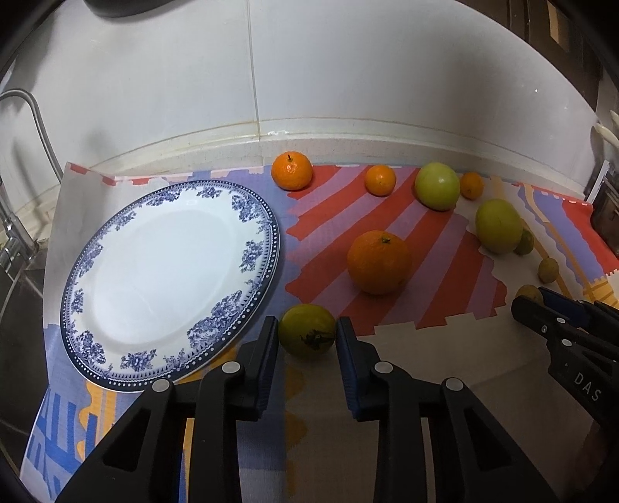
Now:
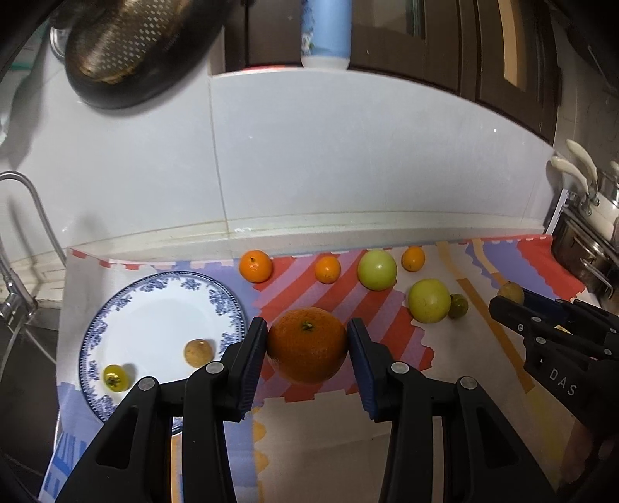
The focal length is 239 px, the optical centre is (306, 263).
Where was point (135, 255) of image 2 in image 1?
[146, 169]
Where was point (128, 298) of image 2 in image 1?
[131, 215]
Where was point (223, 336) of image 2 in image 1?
[248, 244]
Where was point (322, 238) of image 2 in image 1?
[371, 147]
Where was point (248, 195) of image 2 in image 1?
[287, 91]
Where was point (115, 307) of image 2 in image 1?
[115, 226]
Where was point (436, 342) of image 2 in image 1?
[507, 276]
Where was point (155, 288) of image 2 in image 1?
[165, 201]
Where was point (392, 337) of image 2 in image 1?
[460, 265]
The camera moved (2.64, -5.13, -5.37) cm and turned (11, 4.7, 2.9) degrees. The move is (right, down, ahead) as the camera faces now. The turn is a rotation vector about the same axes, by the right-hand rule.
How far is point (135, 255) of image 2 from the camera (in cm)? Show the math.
Same point in image 1: (146, 169)
Lens distortion: too large to triangulate
Depth ~ 28.9 cm
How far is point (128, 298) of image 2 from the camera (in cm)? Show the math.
Same point in image 1: (131, 215)
Lens distortion: too large to triangulate
Depth ~ 25.2 cm
